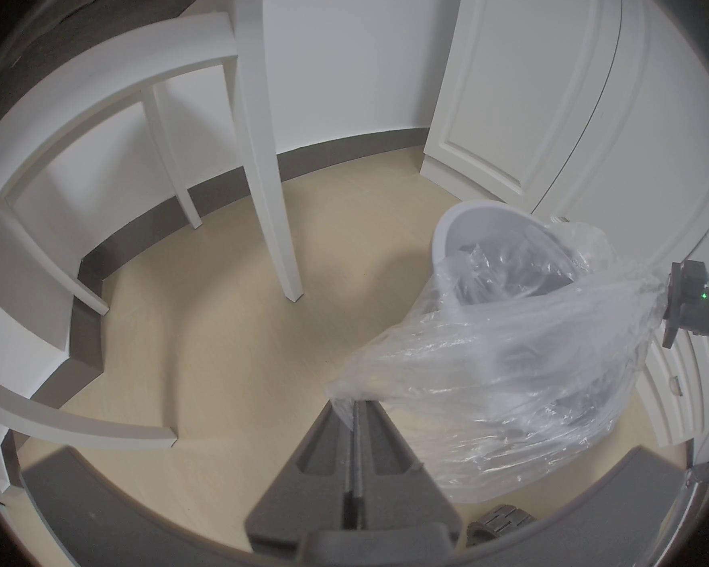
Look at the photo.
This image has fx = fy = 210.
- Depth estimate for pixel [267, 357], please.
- Approximately 31.4 cm
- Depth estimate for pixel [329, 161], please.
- Approximately 66.0 cm
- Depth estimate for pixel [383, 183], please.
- Approximately 63.7 cm
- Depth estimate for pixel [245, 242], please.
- Approximately 44.7 cm
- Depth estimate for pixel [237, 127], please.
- Approximately 13.9 cm
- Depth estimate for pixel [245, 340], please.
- Approximately 32.4 cm
